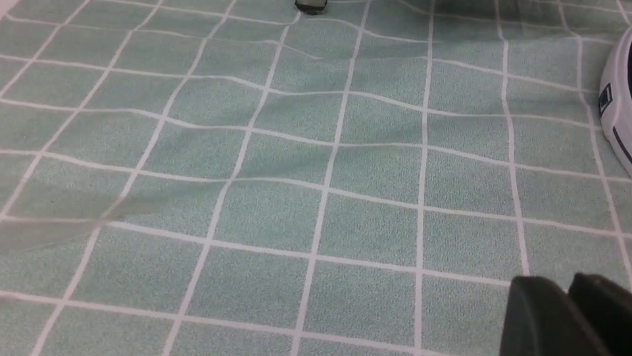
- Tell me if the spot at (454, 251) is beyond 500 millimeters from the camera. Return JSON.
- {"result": false}
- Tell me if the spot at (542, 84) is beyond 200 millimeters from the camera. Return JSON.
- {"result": true}
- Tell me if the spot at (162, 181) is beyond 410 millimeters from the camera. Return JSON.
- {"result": false}
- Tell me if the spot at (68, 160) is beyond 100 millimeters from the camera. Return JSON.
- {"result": true}
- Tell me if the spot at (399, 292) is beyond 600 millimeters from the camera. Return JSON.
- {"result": false}
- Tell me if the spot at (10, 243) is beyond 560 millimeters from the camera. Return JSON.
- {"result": false}
